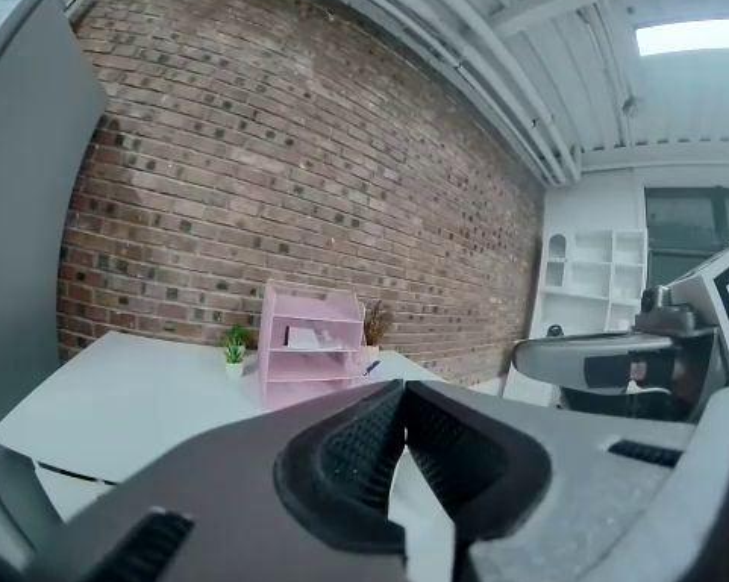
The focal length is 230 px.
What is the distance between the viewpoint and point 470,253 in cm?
142.7

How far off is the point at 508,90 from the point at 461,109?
0.360m

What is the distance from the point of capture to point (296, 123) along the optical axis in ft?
2.540

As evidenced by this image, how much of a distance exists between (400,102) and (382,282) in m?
0.975

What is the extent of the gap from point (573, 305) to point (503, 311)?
80.6 centimetres

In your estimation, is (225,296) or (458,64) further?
(458,64)

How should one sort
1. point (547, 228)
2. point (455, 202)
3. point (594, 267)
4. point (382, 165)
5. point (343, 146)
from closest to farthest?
point (343, 146) < point (382, 165) < point (455, 202) < point (594, 267) < point (547, 228)

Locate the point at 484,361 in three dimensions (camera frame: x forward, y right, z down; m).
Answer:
(1.734, 0.990, 0.615)

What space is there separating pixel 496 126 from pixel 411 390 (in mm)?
2214

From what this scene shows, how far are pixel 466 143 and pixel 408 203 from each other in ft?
2.396

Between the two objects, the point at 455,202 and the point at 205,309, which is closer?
the point at 205,309

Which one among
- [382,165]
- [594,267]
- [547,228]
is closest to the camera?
[382,165]

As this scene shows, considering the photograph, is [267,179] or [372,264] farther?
[372,264]

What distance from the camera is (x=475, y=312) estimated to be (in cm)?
154.7

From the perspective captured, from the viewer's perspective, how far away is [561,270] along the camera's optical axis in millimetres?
1743

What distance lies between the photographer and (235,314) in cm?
80.4

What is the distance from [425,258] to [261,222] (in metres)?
0.834

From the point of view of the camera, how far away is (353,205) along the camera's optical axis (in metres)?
0.963

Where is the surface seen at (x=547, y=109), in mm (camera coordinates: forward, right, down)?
(1022, 1281, -1300)

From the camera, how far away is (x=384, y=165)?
39.40 inches

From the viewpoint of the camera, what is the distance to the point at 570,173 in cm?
160.8

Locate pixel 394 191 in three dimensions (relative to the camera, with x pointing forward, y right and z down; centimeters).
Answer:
(105.5, 14.2, -49.1)

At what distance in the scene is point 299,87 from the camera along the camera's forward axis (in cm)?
73.9
